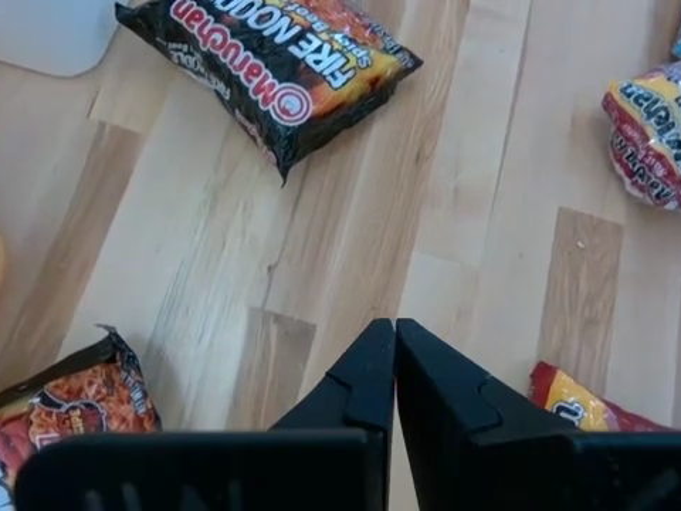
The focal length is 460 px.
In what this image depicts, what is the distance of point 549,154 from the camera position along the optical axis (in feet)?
1.01

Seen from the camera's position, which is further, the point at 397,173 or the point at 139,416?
the point at 397,173

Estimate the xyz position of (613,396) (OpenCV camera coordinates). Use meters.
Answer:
(0.164, 0.085, 0.270)

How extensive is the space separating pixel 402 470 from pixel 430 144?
0.653 ft

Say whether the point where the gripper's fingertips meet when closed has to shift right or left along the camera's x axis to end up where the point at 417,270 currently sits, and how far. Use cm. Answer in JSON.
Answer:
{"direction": "right", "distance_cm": 3.4}

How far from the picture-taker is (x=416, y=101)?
30.8cm

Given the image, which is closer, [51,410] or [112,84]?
[51,410]

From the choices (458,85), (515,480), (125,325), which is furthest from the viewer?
(458,85)

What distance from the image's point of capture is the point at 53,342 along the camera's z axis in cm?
24.9

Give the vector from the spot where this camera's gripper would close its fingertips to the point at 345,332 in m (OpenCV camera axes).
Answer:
(-0.010, 0.024, 0.156)

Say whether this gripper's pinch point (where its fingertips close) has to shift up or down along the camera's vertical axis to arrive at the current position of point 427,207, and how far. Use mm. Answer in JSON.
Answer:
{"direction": "up", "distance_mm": 50}

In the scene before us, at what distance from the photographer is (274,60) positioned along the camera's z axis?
0.819 ft

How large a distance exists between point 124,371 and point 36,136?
0.16 m

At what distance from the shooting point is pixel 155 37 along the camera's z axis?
0.27m

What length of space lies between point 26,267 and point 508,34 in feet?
1.14

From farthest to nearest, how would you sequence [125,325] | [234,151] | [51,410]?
[234,151] > [125,325] > [51,410]

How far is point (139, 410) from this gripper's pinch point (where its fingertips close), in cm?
15.5

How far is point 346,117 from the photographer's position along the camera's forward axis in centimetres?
27.3

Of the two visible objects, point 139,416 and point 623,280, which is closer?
point 139,416

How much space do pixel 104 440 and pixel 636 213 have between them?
346 mm

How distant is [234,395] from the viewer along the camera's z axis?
251mm

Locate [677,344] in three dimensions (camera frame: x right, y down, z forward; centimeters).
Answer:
(21.2, 5.6, 28.2)

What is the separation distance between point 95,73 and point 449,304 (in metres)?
0.26

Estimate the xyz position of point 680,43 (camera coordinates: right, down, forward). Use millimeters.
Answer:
(235, -146, 311)

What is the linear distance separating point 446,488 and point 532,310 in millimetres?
235

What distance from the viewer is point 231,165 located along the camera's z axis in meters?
0.28

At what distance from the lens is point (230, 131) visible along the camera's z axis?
0.29m
